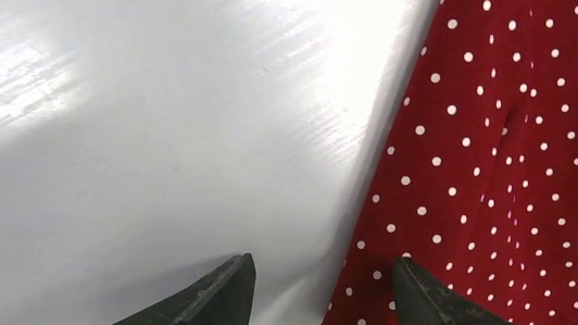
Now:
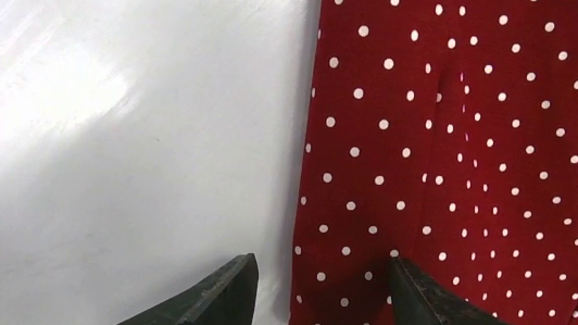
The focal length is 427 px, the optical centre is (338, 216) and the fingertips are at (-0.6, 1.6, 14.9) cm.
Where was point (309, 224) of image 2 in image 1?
[378, 222]
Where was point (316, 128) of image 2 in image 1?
[403, 134]
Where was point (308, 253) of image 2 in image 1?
[370, 249]
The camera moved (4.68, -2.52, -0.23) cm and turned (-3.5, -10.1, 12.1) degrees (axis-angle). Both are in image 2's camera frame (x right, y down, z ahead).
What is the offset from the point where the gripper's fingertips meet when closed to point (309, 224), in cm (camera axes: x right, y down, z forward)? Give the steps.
Match in image 1: (378, 222)
Lens distortion: small
Without the rotation = (378, 222) rotated by (3.5, 10.1, -12.1) degrees = (453, 179)
Parallax in x = 453 - 309 = 144 px
Pixels from centre = 453 - 338 = 115 px
Depth = (focal length * move right - pixels from centre * move ahead) / parallax = (427 * 4.68 - 115 * (-0.23)) / 144 = (1998.36 - (-26.45)) / 144 = 2024.81 / 144 = 14.1 cm
Right of the camera = (x - centre x) * depth / focal length = (309 - 338) * 14.1 / 427 = -1.0 cm
Down from the camera = (y - centre y) * depth / focal length = (224 - 216) * 14.1 / 427 = 0.3 cm
From the fingertips = (right, down, depth) - fingertips = (-1.0, 0.3, 14.1) - (-0.6, 1.6, 14.9) = (-0.4, -1.3, -0.8) cm
If I closed now, would that point be between the fingertips? maybe
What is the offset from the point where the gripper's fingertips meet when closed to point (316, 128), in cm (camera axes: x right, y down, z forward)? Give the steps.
Match in image 1: (403, 134)
Lens distortion: small
Without the rotation = (403, 134) rotated by (3.5, 10.1, -12.1) degrees = (461, 82)
Parallax in x = 461 - 316 = 145 px
Pixels from centre = 461 - 338 = 123 px
Depth = (focal length * move right - pixels from centre * move ahead) / parallax = (427 * 4.68 - 123 * (-0.23)) / 145 = (1998.36 - (-28.29)) / 145 = 2026.65 / 145 = 14.0 cm
Right of the camera = (x - centre x) * depth / focal length = (316 - 338) * 14.0 / 427 = -0.7 cm
Down from the camera = (y - centre y) * depth / focal length = (128 - 216) * 14.0 / 427 = -2.9 cm
From the fingertips = (right, down, depth) - fingertips = (-0.7, -2.9, 14.0) - (-0.6, 1.6, 14.9) = (-0.1, -4.5, -0.9) cm
If I closed now, would that point be between the fingertips? no
